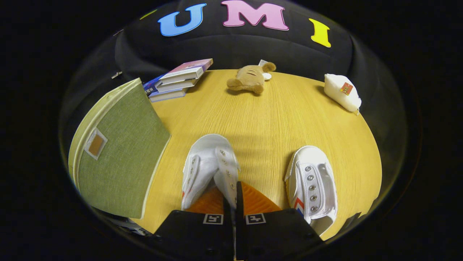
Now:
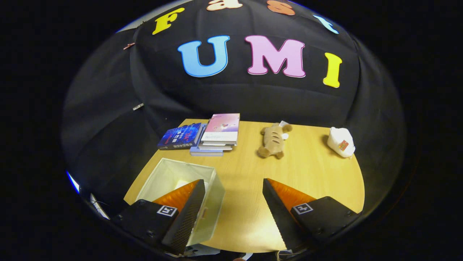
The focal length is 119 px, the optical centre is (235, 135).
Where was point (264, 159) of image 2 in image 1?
[236, 95]
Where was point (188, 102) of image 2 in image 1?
[164, 61]
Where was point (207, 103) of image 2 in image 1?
[183, 59]
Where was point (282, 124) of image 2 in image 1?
[262, 64]
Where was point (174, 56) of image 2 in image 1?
[153, 26]
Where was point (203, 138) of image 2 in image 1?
[162, 78]
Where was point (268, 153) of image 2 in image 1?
[240, 85]
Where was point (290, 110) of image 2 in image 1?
[275, 59]
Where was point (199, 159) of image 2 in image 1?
[157, 105]
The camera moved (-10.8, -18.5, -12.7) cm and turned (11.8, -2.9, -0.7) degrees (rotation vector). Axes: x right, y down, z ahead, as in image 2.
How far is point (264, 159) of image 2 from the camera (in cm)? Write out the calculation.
In image 1: (236, 95)
Lens distortion: too large to triangulate
Depth by eye ≈ 50.9 cm
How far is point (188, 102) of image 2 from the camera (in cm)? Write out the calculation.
In image 1: (164, 61)
Lens distortion: too large to triangulate
Depth by eye ≈ 81.9 cm
